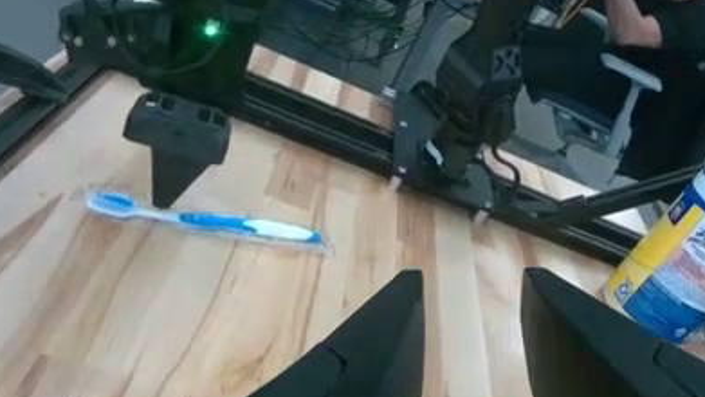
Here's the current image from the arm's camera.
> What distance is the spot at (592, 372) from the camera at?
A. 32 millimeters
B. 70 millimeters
B. 70 millimeters
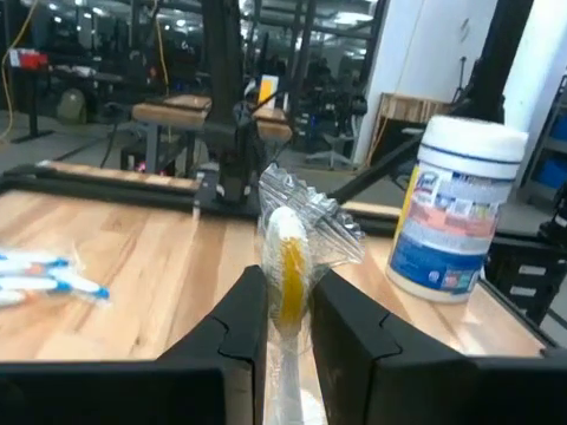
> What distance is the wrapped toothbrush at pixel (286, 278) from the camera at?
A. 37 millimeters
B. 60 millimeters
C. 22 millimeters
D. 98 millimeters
D. 98 millimeters
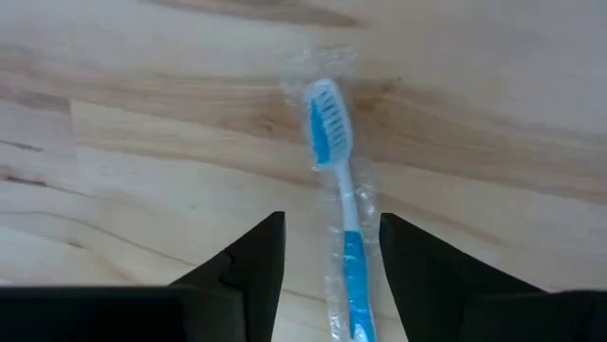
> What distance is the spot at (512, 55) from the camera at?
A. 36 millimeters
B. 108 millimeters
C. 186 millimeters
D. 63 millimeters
B. 108 millimeters
